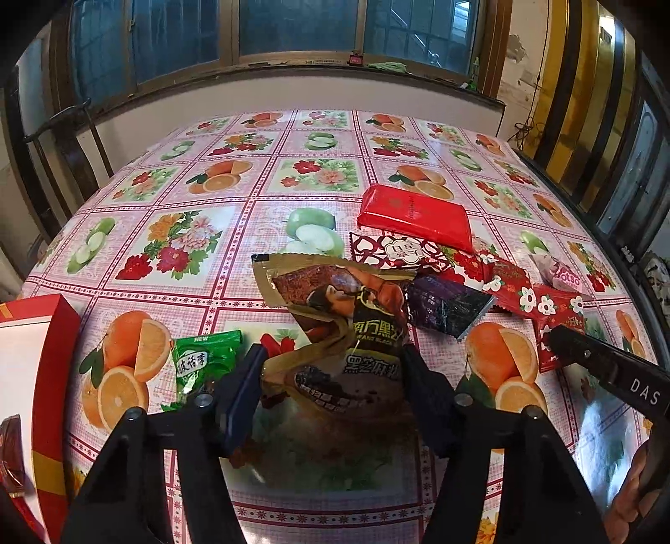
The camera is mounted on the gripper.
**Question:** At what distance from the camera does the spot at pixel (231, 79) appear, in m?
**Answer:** Approx. 0.835m.

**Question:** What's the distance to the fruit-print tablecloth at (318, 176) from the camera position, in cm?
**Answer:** Approx. 26.7cm.

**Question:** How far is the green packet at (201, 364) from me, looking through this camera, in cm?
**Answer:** Approx. 10.8cm.

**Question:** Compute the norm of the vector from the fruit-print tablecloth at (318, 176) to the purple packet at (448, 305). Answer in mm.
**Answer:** Approx. 203mm.

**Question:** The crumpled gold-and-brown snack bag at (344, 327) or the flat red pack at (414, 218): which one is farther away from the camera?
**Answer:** The flat red pack.

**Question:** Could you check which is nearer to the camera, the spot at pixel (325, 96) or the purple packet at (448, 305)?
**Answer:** The purple packet at (448, 305).

